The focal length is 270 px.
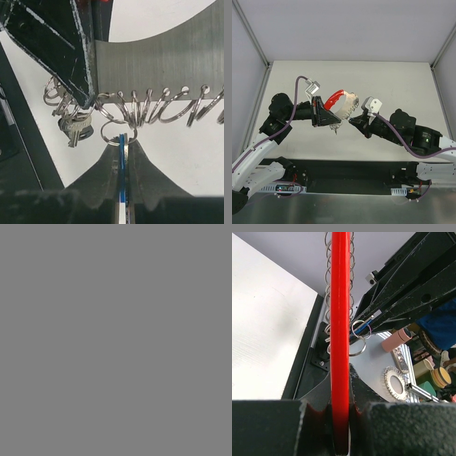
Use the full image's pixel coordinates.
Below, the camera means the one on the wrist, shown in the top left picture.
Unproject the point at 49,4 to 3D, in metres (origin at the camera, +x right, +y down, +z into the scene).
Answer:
(-0.040, -0.069, 0.173)

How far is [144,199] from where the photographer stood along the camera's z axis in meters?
0.069

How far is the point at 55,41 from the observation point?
17.5 centimetres

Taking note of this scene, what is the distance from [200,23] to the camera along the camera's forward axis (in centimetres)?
12.2

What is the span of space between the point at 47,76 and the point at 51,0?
1.450 ft

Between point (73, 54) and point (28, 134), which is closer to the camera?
point (73, 54)

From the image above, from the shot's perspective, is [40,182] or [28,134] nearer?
[40,182]

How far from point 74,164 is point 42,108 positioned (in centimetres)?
14.2

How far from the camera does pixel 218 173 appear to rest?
477mm

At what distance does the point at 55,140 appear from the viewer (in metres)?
0.520

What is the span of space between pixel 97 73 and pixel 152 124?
380 millimetres

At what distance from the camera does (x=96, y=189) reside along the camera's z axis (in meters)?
0.080

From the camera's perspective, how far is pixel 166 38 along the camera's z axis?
133 mm

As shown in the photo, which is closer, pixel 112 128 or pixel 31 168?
pixel 31 168

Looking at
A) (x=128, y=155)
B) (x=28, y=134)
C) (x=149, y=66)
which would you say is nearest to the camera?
(x=128, y=155)

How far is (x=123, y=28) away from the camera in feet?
2.209

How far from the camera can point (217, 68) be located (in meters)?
0.120

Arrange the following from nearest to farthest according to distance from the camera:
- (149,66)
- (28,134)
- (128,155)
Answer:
(128,155) < (149,66) < (28,134)

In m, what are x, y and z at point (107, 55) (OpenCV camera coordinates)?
(-0.003, -0.034, 0.159)

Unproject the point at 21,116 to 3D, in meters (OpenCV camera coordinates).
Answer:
(-0.182, 0.010, 0.550)

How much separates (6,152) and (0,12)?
14.49 inches

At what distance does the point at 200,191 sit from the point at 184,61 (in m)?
0.390

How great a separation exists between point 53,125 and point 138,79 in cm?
41.4
